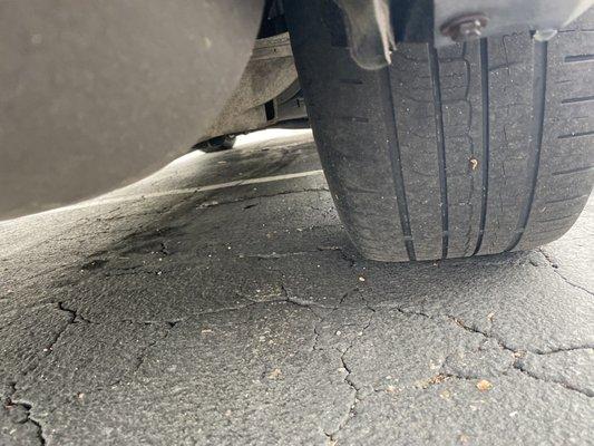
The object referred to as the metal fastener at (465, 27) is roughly 21 millimetres long.
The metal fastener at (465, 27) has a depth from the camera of 313 millimetres.
